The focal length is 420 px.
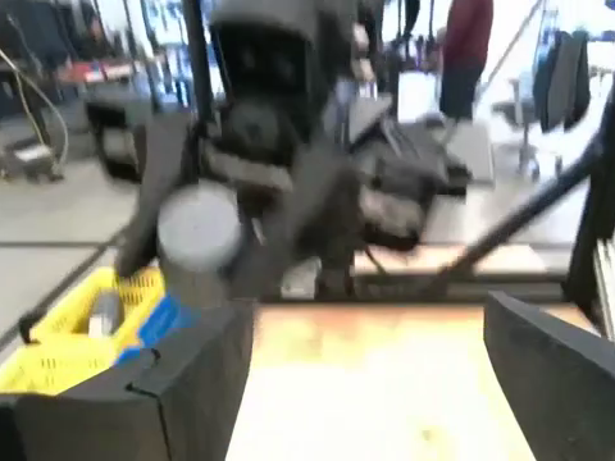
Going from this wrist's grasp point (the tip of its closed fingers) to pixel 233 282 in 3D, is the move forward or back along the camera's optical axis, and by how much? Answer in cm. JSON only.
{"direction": "forward", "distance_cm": 5.0}

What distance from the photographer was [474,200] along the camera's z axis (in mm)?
3098

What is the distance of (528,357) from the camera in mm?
83

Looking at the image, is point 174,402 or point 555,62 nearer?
point 174,402

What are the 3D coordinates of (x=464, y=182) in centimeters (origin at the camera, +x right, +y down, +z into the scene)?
(34.4, -10.5, 89.4)

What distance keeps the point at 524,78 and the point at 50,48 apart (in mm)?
4245

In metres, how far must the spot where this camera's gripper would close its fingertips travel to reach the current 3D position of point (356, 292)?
0.522

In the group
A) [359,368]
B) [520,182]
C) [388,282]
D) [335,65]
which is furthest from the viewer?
[520,182]

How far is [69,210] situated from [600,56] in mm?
4277

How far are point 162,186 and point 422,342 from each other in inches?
17.73

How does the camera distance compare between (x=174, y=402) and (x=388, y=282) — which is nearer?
(x=174, y=402)

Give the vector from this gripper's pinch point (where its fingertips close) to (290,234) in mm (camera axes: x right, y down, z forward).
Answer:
(-22, -18, 62)

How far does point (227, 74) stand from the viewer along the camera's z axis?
0.204 metres

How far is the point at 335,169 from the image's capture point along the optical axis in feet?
0.593

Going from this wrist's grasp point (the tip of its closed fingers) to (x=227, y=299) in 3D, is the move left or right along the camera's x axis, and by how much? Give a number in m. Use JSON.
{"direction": "left", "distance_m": 0.047}

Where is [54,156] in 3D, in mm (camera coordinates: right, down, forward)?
(-2339, -681, 3942)

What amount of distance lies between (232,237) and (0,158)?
15.391ft

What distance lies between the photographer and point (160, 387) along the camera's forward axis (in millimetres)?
62

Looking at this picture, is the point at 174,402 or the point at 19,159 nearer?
the point at 174,402

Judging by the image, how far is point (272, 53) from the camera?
187 mm

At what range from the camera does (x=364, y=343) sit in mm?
544

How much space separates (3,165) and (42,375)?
4.229 m

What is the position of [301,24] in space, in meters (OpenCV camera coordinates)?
(-0.002, -0.086, 0.174)

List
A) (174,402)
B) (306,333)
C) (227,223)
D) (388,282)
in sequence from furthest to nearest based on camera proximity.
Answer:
(388,282)
(306,333)
(227,223)
(174,402)

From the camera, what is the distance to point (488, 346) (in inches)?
3.97

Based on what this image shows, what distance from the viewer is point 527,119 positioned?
3592 millimetres

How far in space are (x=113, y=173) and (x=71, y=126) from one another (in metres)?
4.513
